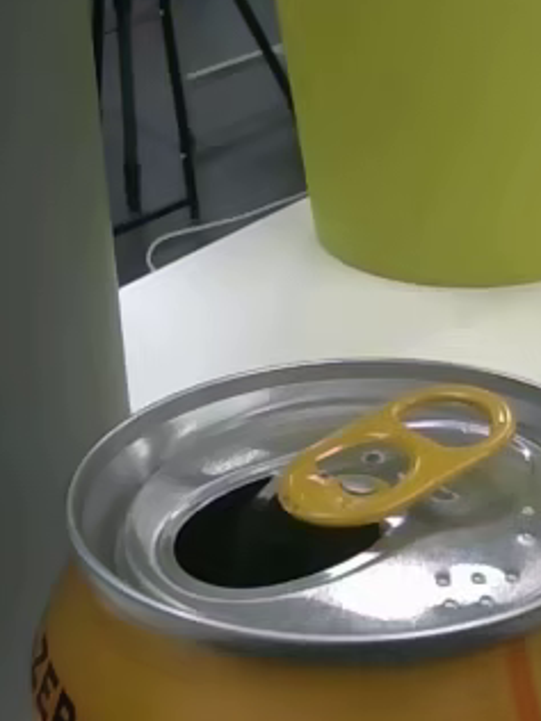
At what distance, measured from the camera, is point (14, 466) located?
0.19 meters

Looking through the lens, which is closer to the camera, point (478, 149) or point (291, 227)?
point (478, 149)

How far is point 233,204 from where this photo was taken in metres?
2.61

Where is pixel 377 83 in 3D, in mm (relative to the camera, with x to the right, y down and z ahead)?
(44, -111, 368)

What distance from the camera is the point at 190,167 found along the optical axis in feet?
8.74

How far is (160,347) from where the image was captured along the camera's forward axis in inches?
15.00

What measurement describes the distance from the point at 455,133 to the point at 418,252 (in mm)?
57

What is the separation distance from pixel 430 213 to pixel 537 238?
50 millimetres

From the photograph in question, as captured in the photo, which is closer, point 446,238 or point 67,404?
point 67,404

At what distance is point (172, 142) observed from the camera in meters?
2.90

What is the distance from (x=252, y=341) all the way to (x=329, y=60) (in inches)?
4.67

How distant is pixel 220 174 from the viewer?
111.03 inches

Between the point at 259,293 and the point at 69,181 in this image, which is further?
the point at 259,293

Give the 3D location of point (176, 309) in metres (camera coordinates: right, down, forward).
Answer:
(-0.041, -0.022, 0.413)

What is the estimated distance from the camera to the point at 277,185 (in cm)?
270.1

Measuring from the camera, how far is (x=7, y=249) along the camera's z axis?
0.567 feet

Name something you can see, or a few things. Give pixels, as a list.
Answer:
- can (361, 713)

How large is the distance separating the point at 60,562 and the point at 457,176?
0.24 meters
